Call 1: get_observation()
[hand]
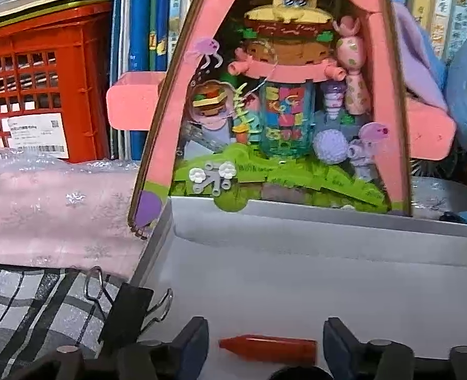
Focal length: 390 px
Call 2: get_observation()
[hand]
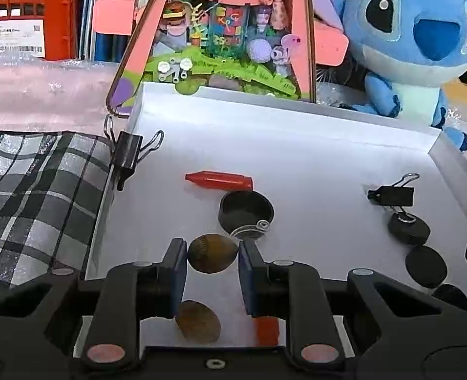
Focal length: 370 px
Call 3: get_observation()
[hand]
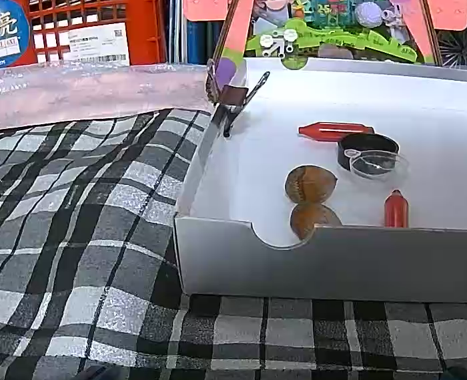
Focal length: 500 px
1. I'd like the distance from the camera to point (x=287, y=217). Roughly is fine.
I'd say 224 millimeters.
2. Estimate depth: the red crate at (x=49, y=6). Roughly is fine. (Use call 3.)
452 millimeters from the camera.
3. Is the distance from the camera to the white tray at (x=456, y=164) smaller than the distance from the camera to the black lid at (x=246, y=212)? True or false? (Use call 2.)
false
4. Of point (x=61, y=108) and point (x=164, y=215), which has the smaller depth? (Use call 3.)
I'd say point (x=164, y=215).
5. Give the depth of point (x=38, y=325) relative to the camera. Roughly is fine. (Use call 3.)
175 millimeters from the camera.
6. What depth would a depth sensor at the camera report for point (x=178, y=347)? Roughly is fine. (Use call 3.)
Estimated at 162 millimeters.
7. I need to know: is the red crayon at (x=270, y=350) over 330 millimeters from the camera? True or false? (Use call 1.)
false
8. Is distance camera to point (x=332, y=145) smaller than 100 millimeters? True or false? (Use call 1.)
false
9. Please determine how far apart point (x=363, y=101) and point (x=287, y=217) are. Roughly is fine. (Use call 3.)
Looks like 161 millimeters.
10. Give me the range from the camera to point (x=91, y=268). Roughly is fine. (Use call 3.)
It's roughly 194 millimeters from the lens.
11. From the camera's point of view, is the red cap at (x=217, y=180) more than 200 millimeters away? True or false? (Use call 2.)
true
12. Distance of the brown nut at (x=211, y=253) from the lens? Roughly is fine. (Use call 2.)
Approximately 148 millimeters.
